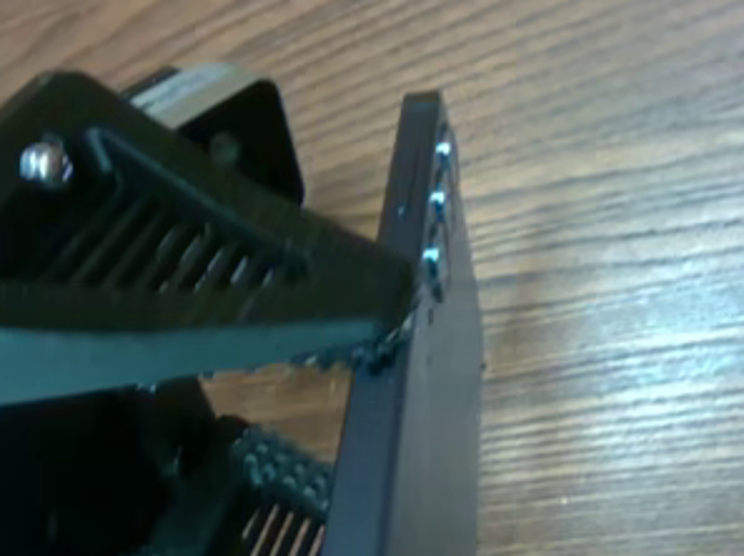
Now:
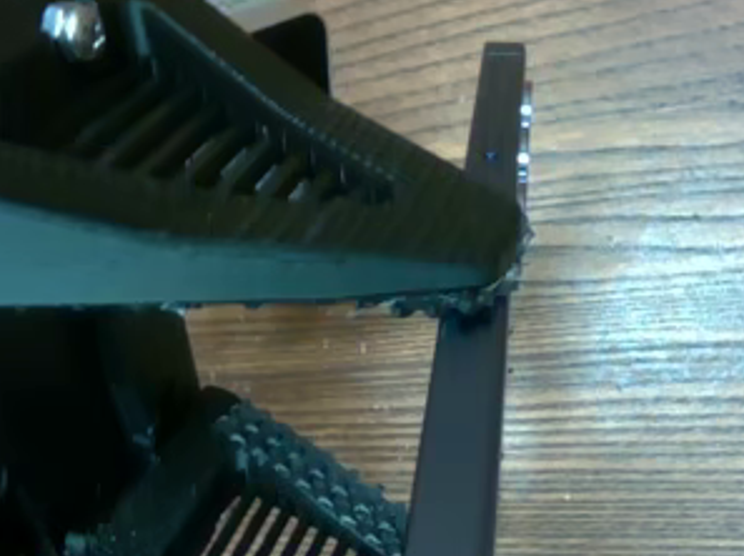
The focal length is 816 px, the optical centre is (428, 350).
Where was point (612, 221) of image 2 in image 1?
[578, 244]
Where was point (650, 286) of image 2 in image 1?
[617, 300]
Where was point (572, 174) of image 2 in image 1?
[536, 206]
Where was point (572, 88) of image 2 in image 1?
[529, 130]
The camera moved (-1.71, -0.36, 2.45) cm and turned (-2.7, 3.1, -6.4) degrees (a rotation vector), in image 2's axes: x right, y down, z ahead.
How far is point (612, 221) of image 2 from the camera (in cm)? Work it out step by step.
Match in image 1: (578, 244)
Lens distortion: small
With the camera's turn undone = (578, 244) rotated by (2.7, -3.1, 6.4) degrees = (547, 221)
Parallax in x = 547 - 612 = -65 px
Pixels from centre = 547 - 428 = 119 px
Depth = (focal length × move right - pixels from centre × move ahead) / parallax = (816 × (-1.71) - 119 × 2.45) / (-65) = (-1395.36 - 291.55) / (-65) = -1686.91 / (-65) = 26.0 cm
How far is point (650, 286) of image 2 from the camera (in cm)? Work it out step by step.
Match in image 1: (617, 300)
Lens distortion: small
With the camera's turn undone = (617, 300) rotated by (2.7, -3.1, 6.4) degrees = (578, 281)
Parallax in x = 578 - 650 = -72 px
Pixels from centre = 578 - 428 = 150 px
Depth = (focal length × move right - pixels from centre × move ahead) / parallax = (816 × (-1.71) - 150 × 2.45) / (-72) = (-1395.36 - 367.5) / (-72) = -1762.86 / (-72) = 24.5 cm
